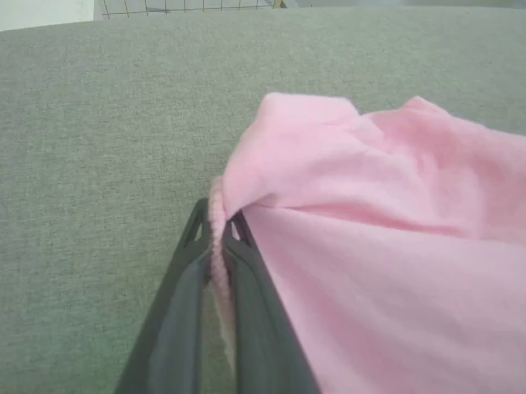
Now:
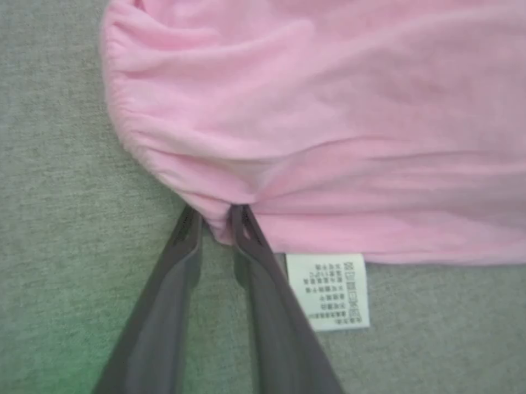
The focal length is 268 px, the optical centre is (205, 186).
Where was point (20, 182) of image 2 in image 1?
out of view
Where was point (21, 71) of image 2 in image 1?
[63, 302]
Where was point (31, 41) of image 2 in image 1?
[71, 270]
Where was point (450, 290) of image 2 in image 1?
out of view
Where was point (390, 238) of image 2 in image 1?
out of view
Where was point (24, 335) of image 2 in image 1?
out of view
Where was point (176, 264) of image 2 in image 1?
on the gripper
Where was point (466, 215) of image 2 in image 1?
out of view
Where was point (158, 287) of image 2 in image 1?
on the gripper
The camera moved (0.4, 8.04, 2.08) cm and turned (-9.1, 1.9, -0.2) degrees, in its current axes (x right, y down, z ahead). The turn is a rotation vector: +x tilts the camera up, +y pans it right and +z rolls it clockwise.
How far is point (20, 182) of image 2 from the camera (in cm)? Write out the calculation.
In image 1: out of view, so can't triangulate
Depth ~ 9.4 cm
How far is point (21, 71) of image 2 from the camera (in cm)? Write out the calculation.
In image 1: (63, 302)
Lens distortion: small
Without the rotation = (63, 302) rotated by (9.1, -1.9, 0.2) degrees = (59, 255)
Disparity in y = 255 - 71 = 184 px
Pixels from centre = 255 - 186 = 69 px
Depth = (focal length * move down - pixels from centre * move ahead) / disparity = (268 * 8.04 - 69 * 2.08) / 184 = (2154.72 - 143.52) / 184 = 2011.2 / 184 = 10.9 cm
